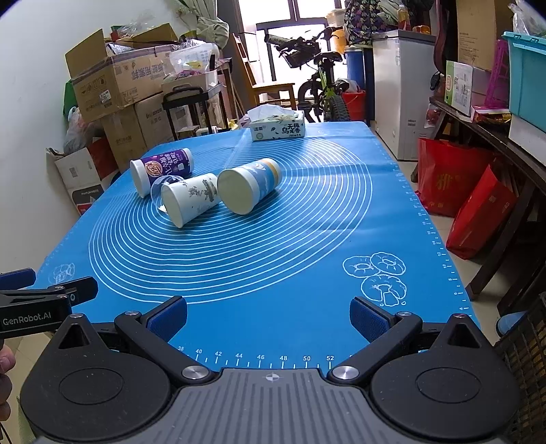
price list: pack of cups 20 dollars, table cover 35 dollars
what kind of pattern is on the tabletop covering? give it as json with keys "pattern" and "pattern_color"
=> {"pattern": "curved concentric lines with small clusters of circles", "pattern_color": "white"}
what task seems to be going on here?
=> it looks like a setup for handling or sorting the cup-like items lying on the table.
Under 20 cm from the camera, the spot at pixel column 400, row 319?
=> Yes
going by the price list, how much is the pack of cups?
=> the pack of cups costs 20 dollars.
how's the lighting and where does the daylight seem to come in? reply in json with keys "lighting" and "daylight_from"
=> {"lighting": "bright", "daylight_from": "window at the back of the room"}
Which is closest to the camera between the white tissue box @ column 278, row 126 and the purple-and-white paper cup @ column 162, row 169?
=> purple-and-white paper cup
